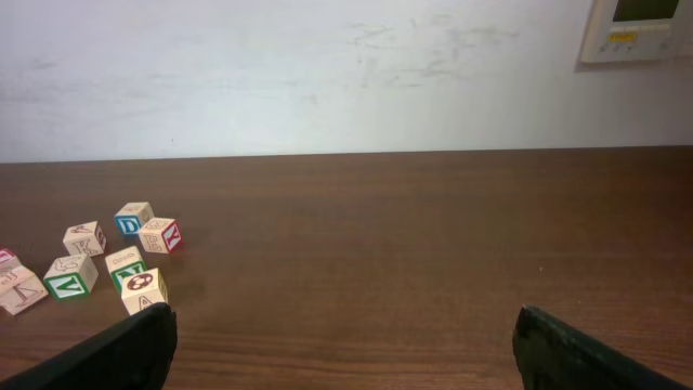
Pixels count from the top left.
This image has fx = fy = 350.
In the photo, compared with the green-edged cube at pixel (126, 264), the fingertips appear lower.
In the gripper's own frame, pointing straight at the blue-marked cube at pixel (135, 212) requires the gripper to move down.
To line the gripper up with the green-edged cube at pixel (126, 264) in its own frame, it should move 215 mm to the left and 135 mm down.
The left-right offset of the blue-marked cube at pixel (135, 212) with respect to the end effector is 257 mm to the left.
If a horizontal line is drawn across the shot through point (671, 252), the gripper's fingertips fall below it.
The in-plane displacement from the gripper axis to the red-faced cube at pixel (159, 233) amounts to 206 mm to the left and 131 mm down.
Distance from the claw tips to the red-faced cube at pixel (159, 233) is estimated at 358 mm.
